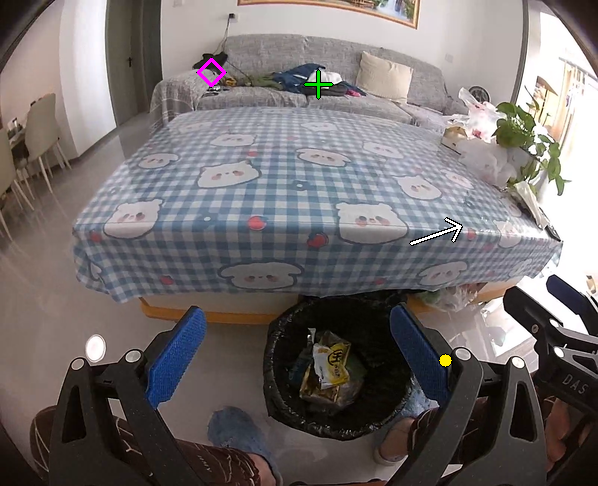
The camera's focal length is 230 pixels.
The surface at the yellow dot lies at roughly 6.3 cm from the camera.
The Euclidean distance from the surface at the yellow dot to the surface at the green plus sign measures 152.3 cm.
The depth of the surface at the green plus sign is 117.3 cm.
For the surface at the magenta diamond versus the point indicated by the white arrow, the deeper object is the surface at the magenta diamond.
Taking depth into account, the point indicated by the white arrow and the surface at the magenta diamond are 176.0 cm apart.
